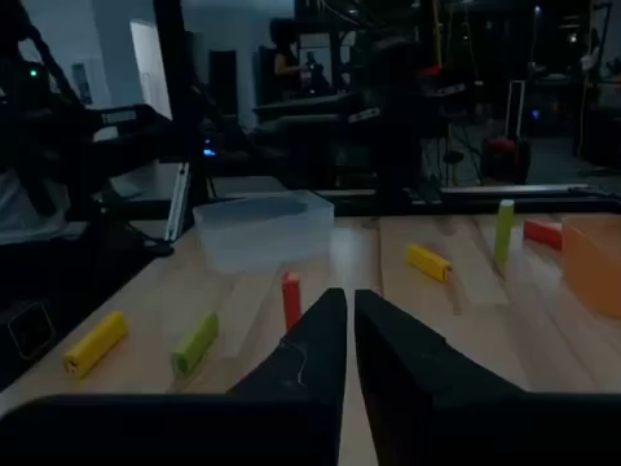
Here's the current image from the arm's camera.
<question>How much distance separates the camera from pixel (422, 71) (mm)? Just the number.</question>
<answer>550</answer>
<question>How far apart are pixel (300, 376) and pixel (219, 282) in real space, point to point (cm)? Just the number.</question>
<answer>49.0</answer>
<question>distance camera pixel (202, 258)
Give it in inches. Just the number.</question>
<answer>24.3</answer>
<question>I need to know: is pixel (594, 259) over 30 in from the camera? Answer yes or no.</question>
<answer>No</answer>
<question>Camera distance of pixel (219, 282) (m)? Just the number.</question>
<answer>0.537</answer>
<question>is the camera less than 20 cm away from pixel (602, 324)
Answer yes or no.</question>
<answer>No</answer>
